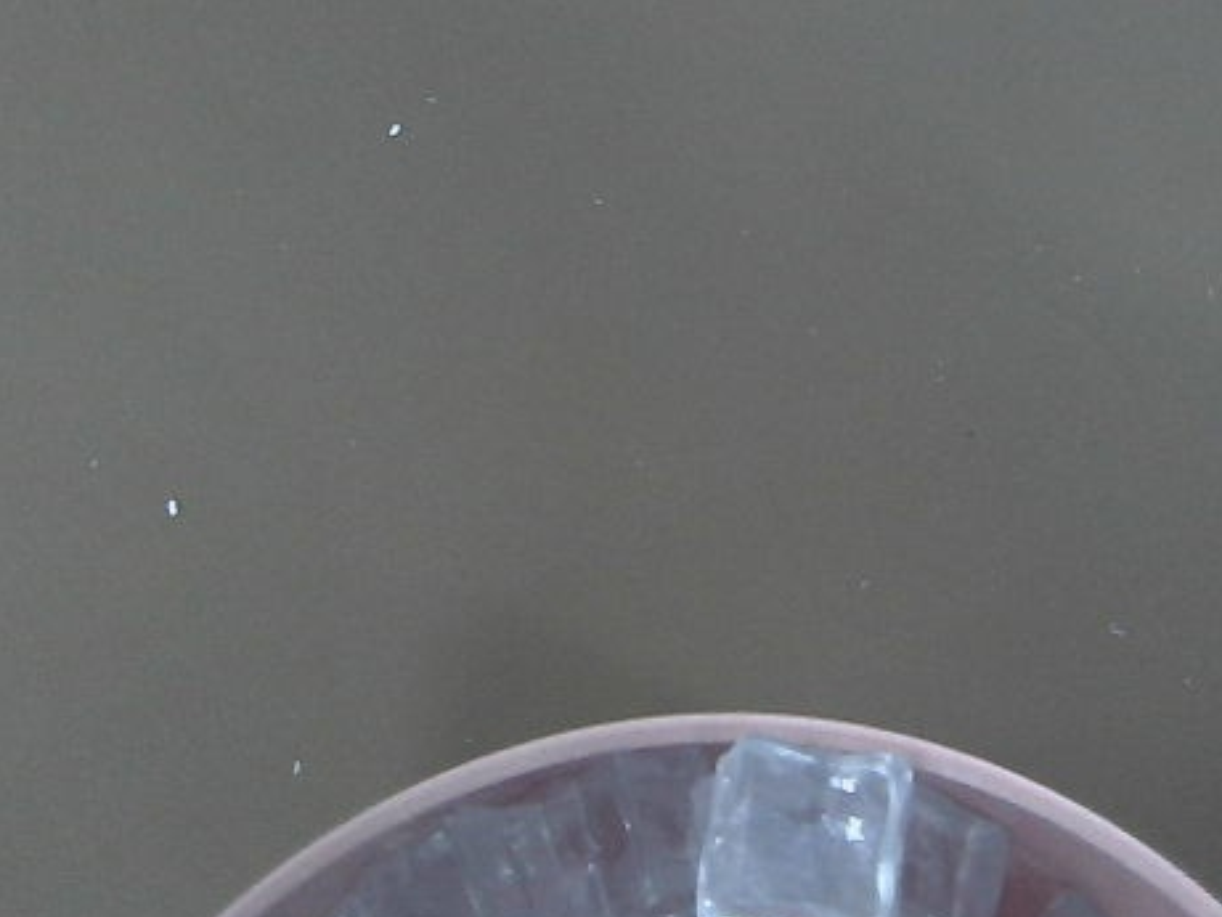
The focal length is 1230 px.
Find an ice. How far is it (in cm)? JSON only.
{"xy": [801, 852], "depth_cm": 18.5}
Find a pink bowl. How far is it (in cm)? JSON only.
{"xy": [1061, 841], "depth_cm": 17.9}
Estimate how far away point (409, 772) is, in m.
0.254
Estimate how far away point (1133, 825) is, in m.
0.256
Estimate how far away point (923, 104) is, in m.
0.277
